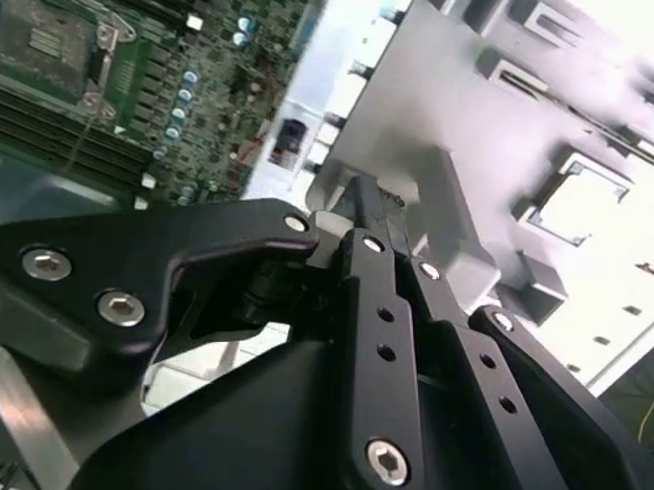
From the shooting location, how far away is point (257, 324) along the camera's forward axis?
0.374 ft

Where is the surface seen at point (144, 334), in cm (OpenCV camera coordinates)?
(-2.5, 1.2, 7.2)

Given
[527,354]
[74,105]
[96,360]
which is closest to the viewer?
[96,360]

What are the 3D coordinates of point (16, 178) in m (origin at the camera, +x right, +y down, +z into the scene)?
(-0.216, -0.046, 0.359)

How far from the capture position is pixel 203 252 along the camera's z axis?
94mm

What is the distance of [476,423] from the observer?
0.083m

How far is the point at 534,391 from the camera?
0.106m

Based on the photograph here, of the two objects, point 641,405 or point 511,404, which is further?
point 641,405

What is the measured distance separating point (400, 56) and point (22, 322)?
0.307 meters

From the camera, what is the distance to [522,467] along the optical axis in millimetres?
73

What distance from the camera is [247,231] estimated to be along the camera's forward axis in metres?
0.105

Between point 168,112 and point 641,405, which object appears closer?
point 168,112

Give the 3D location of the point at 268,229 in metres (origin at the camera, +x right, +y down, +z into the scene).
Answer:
(-0.012, -0.003, 0.109)

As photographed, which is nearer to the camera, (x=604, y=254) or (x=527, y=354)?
(x=527, y=354)

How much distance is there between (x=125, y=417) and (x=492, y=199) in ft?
1.152

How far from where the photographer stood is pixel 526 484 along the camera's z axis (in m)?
0.070

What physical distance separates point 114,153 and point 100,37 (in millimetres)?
80

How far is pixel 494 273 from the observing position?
0.254m

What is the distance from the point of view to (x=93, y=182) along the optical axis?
0.378 meters

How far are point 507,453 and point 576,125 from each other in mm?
331

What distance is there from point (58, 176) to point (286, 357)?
354mm

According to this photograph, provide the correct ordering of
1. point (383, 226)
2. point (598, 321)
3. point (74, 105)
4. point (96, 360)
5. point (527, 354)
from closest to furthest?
point (96, 360) → point (527, 354) → point (383, 226) → point (74, 105) → point (598, 321)

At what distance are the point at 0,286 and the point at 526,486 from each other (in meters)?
0.075
